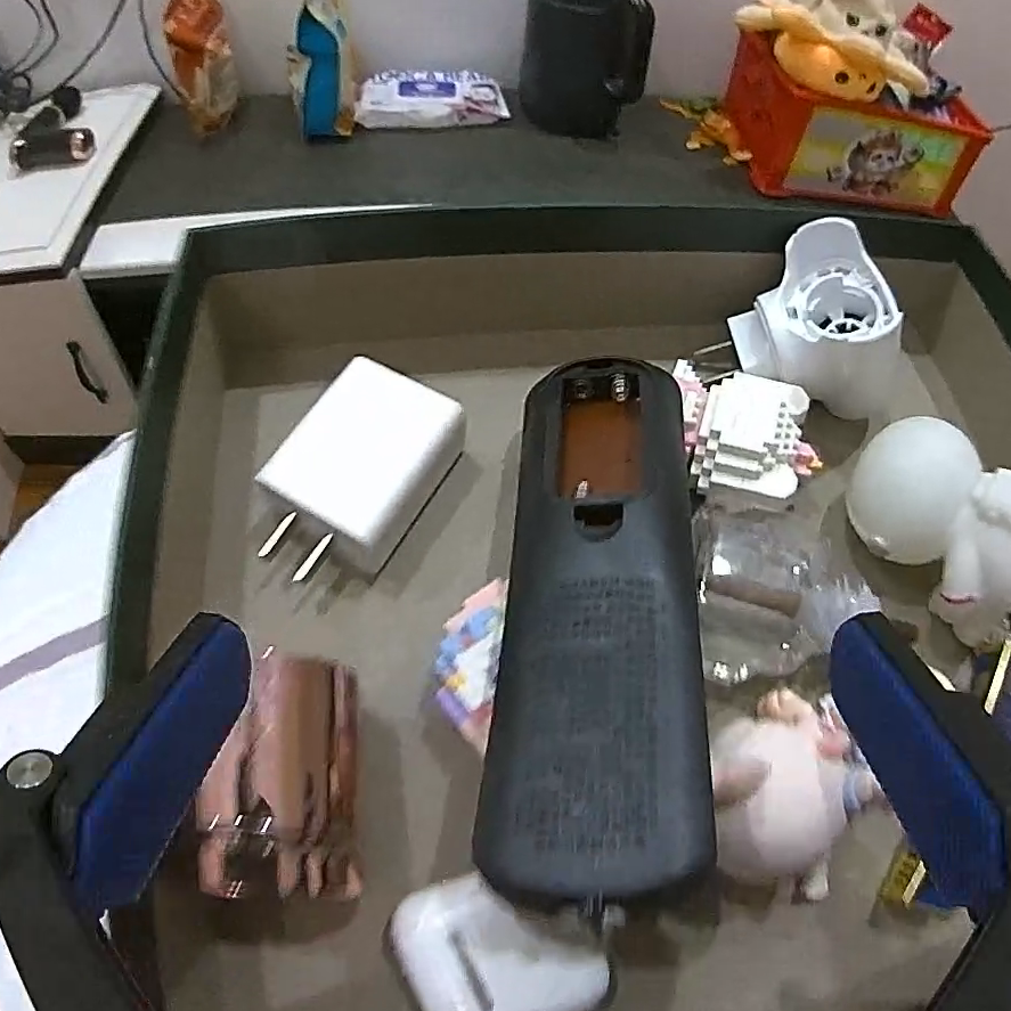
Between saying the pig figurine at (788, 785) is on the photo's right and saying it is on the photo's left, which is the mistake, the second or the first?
the second
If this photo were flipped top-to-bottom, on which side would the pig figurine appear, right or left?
right
